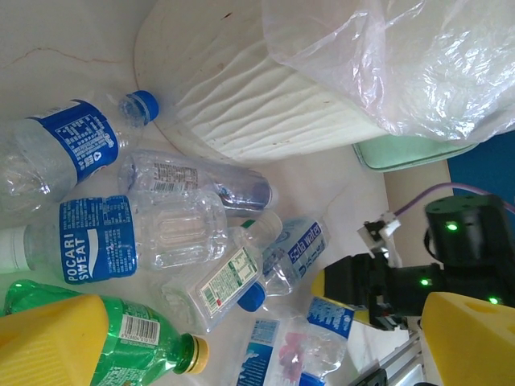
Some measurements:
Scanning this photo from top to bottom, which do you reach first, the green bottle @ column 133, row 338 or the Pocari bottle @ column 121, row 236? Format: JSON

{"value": "the Pocari bottle"}

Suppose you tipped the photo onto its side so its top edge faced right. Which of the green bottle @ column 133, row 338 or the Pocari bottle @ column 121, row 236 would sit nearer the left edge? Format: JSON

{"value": "the green bottle"}

